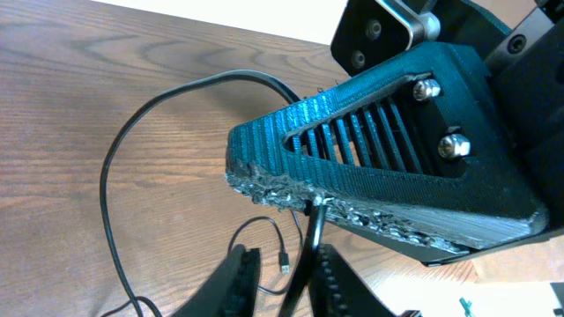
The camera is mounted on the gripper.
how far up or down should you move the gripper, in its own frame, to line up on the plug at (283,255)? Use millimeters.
307 down
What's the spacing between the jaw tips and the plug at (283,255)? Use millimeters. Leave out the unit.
437
